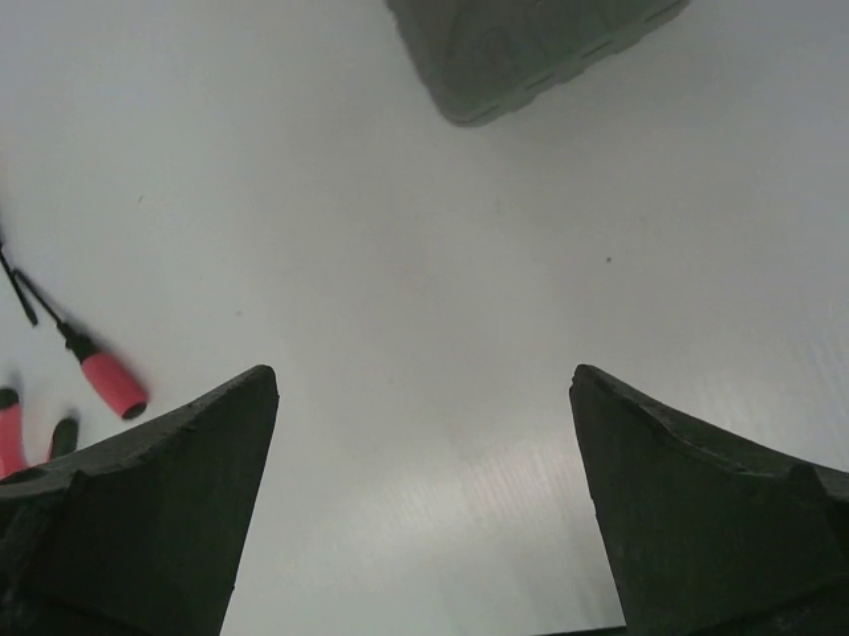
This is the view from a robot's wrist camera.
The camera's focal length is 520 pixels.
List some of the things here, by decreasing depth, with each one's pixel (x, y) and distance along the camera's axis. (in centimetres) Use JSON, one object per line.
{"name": "red and black pliers", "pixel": [64, 441], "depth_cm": 41.6}
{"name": "red screwdriver", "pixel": [113, 383], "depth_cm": 37.9}

